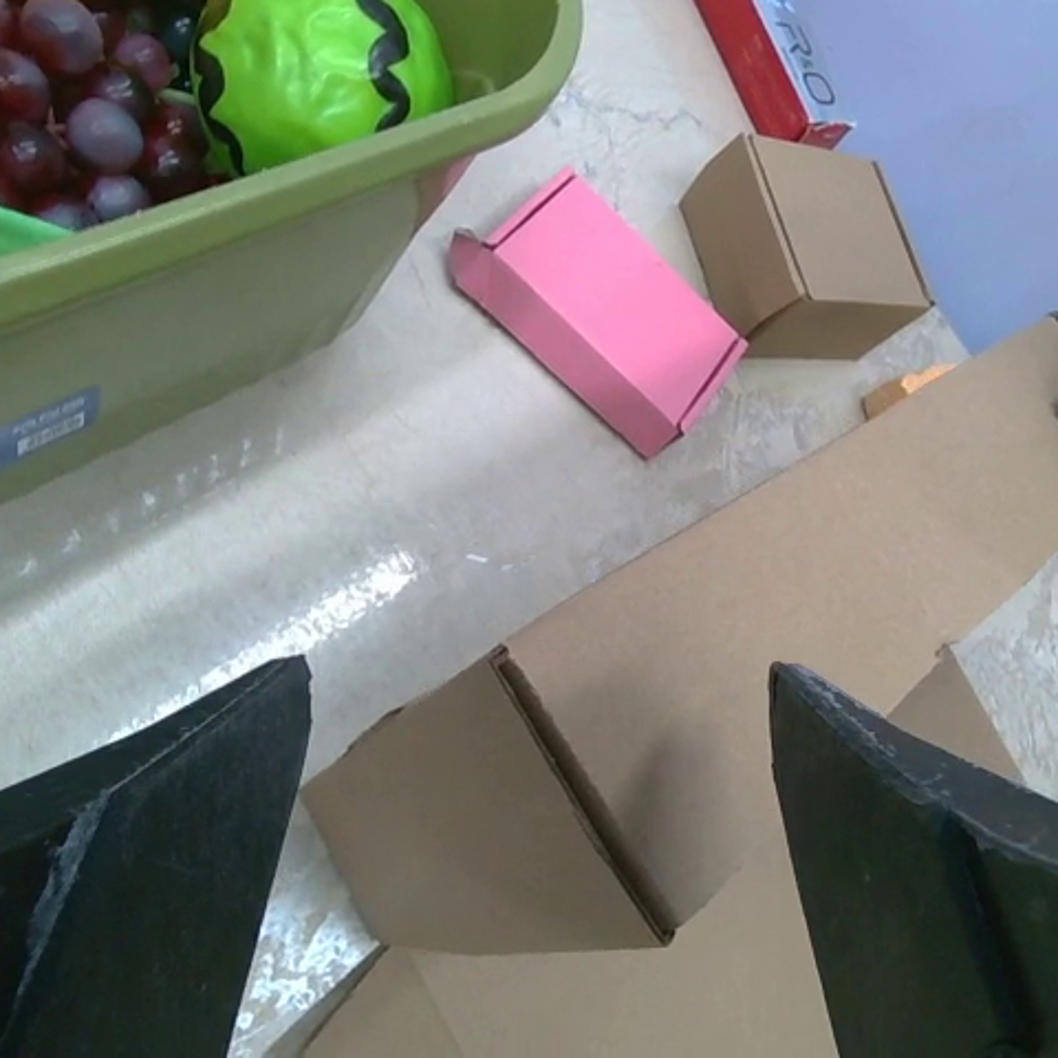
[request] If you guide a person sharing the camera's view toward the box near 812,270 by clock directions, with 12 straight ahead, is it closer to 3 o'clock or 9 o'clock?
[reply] 3 o'clock
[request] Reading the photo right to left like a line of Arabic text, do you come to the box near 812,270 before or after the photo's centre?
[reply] before
